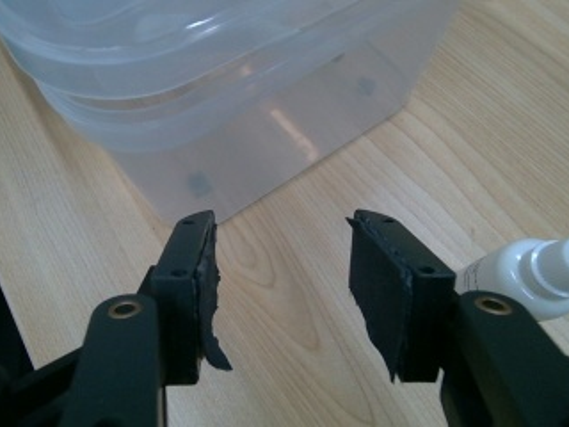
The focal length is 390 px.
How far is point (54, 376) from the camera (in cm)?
6.3
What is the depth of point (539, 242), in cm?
14.0
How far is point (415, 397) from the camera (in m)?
0.172
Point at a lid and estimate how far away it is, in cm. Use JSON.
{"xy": [109, 48], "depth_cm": 9.9}
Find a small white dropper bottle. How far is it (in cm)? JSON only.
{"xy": [541, 271], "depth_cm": 12.9}
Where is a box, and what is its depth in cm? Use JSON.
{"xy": [219, 89], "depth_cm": 11.4}
